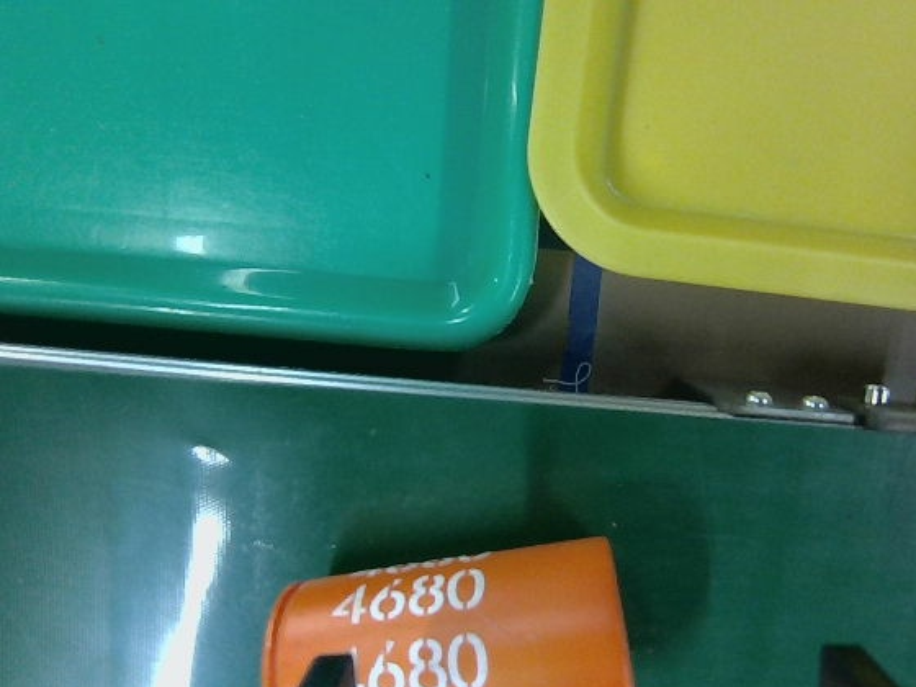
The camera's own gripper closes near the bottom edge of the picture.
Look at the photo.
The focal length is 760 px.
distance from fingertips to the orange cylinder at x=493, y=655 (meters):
0.020
